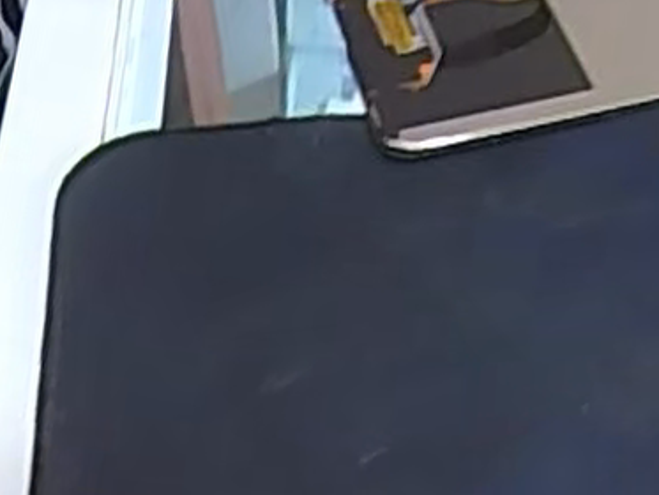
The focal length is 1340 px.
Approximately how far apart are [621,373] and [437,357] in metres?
0.037

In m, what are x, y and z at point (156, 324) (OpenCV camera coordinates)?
(-0.036, 0.016, 0.282)

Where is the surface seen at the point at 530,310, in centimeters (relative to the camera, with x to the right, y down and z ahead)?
(4.2, 1.3, 28.0)

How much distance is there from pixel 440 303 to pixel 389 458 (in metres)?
0.035

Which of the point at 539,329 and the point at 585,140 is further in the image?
the point at 585,140

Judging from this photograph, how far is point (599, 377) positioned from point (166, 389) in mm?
87

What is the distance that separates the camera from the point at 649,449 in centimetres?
26.0

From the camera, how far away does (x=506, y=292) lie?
0.923 feet

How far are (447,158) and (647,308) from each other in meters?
0.060

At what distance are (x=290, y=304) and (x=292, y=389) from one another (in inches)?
0.77

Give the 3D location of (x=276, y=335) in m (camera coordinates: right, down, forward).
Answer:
(-0.011, 0.018, 0.278)

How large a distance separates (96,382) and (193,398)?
0.020 meters

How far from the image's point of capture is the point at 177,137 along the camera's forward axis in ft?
1.048

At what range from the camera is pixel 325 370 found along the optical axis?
273mm

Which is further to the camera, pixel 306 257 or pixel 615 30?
pixel 615 30

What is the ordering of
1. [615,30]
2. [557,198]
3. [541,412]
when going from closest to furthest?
[541,412] → [557,198] → [615,30]

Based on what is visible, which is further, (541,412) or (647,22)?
(647,22)

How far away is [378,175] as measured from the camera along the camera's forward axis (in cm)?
30.6

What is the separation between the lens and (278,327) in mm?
279

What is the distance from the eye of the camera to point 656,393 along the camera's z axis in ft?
0.875

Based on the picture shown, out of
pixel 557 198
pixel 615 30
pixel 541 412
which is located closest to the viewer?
pixel 541 412

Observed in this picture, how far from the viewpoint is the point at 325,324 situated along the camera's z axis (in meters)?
0.279

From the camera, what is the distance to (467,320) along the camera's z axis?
277mm
